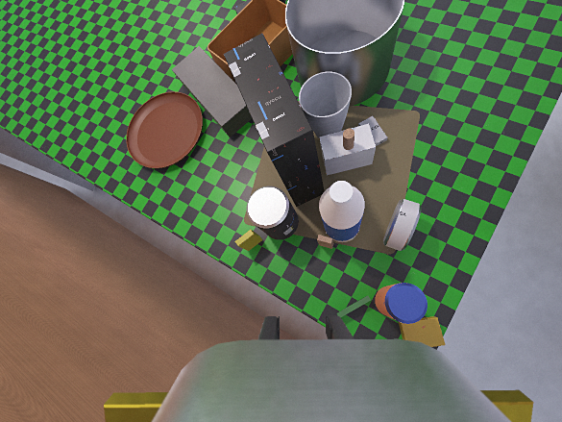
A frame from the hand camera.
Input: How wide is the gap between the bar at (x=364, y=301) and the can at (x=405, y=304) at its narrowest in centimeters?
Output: roughly 0.8 cm
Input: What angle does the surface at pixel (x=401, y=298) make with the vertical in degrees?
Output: roughly 90 degrees
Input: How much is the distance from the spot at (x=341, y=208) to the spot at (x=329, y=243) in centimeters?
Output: roughly 11.7 cm
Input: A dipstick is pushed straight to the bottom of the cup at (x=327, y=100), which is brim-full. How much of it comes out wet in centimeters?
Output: roughly 10.6 cm
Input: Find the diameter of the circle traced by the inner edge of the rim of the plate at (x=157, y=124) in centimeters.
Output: roughly 19.8 cm
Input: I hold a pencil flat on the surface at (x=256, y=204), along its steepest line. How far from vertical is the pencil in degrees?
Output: roughly 90 degrees
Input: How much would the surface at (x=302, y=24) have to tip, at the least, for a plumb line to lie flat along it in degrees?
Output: roughly 1 degree
